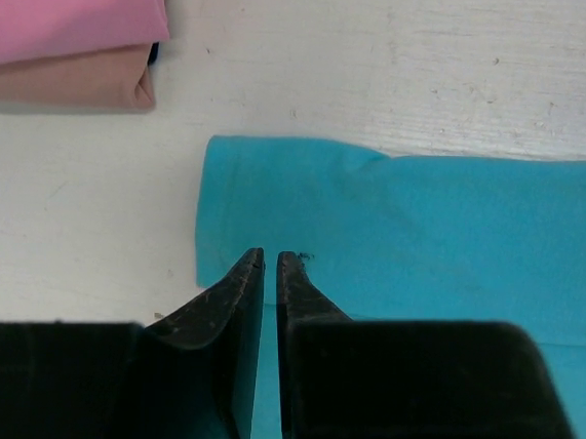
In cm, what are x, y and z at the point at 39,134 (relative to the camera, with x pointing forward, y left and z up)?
(26.3, 17.0, 5.7)

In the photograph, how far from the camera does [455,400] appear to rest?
0.03 metres

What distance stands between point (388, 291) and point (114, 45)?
199 mm

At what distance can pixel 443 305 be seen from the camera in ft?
0.73

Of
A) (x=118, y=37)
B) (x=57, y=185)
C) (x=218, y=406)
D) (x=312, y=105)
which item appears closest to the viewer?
(x=218, y=406)

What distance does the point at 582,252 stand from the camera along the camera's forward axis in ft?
0.68

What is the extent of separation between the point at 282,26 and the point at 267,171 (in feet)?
0.28

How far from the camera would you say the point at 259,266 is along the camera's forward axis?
0.438ft

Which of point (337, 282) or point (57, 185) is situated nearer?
point (337, 282)

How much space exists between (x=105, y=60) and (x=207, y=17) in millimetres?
66

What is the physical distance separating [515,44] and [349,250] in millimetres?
141

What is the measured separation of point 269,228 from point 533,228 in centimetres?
14.3

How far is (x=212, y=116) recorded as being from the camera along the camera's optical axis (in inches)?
9.55

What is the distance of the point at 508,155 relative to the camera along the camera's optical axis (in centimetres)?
21.7

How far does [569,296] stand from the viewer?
0.21m

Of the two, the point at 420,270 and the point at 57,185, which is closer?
the point at 420,270

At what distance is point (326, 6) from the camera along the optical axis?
0.23 metres

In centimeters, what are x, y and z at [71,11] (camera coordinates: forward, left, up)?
(18.4, 10.4, 9.8)

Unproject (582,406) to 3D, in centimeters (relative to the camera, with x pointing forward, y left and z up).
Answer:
(21.4, -15.2, -9.8)

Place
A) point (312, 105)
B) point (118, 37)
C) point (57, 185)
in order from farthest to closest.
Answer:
point (57, 185)
point (312, 105)
point (118, 37)

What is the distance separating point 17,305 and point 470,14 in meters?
0.34

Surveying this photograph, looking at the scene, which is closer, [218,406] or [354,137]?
[218,406]

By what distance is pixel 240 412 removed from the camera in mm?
94
